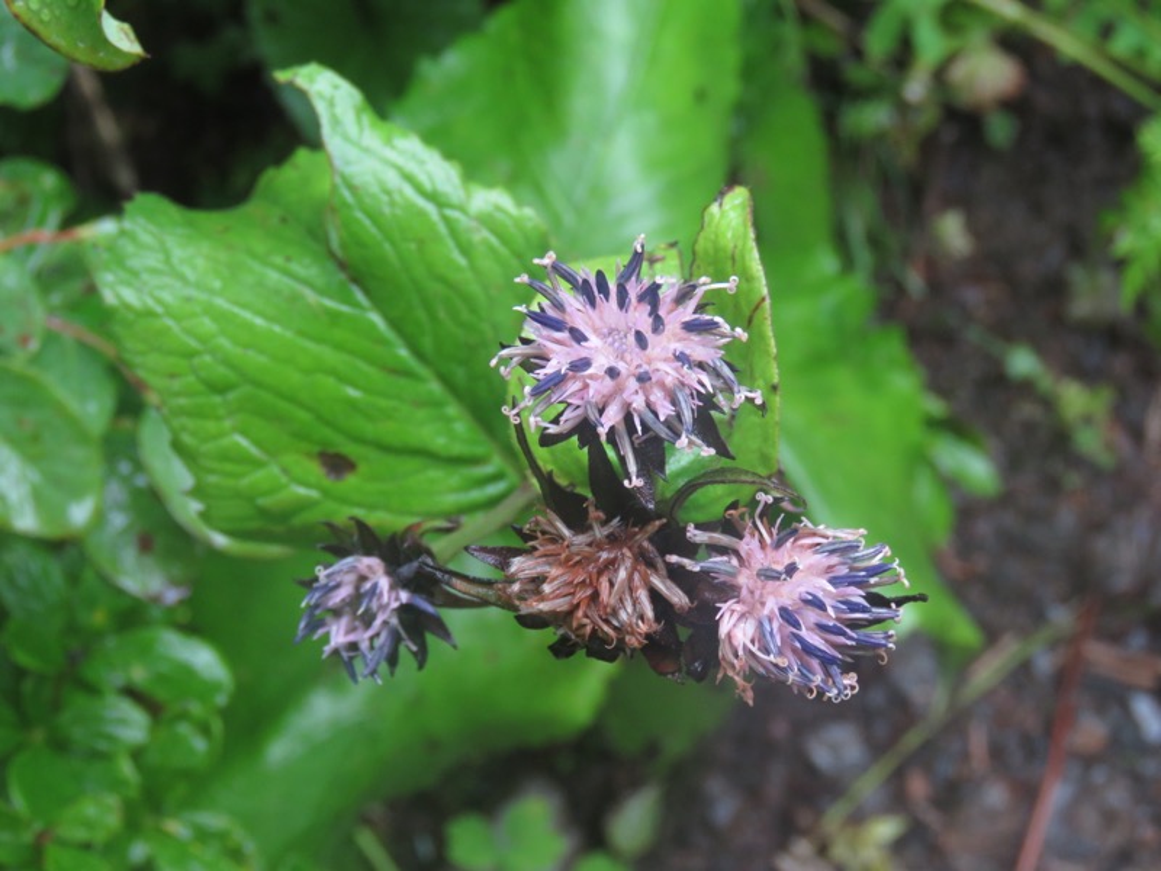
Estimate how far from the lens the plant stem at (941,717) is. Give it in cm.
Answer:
I'd say 24.7 cm.
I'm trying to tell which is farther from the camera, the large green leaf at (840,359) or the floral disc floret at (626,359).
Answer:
The large green leaf, I'd say.
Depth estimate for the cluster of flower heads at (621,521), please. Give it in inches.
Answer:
About 5.3 in.
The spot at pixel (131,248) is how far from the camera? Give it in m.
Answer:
Around 0.159 m.
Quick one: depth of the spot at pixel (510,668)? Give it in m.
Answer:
0.198 m, roughly.
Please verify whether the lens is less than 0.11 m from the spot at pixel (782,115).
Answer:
No
